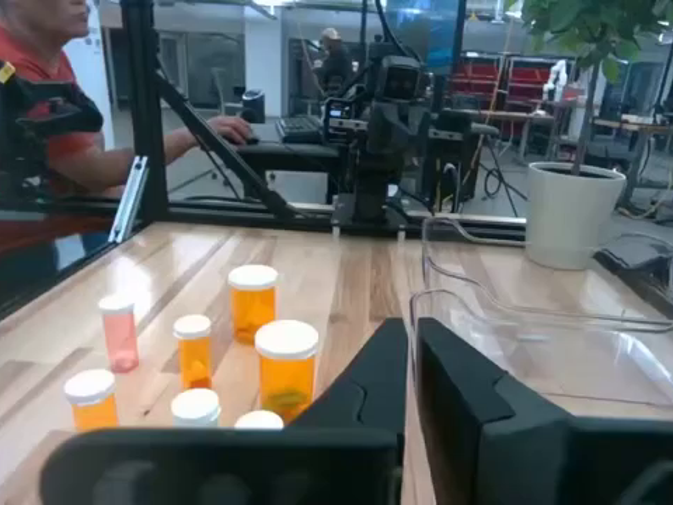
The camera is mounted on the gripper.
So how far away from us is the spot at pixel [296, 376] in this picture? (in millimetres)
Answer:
approx. 329 mm
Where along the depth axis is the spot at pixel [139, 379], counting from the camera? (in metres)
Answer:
approx. 0.358 m
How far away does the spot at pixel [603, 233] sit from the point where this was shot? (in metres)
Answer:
approx. 0.649 m
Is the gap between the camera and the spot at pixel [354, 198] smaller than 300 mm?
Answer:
no
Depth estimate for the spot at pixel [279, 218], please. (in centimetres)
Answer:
approx. 71.7 cm
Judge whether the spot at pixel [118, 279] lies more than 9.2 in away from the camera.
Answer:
yes
